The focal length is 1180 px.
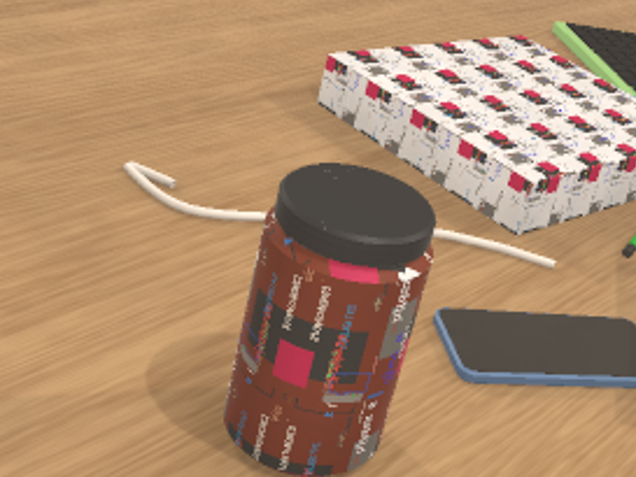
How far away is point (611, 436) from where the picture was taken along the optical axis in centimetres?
64.8

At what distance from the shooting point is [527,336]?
70.8cm

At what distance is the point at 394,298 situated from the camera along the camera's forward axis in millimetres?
525

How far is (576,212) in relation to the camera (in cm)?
88.1

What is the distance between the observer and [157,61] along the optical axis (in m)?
0.98

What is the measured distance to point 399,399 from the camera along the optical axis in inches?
25.28

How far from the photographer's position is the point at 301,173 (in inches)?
21.56
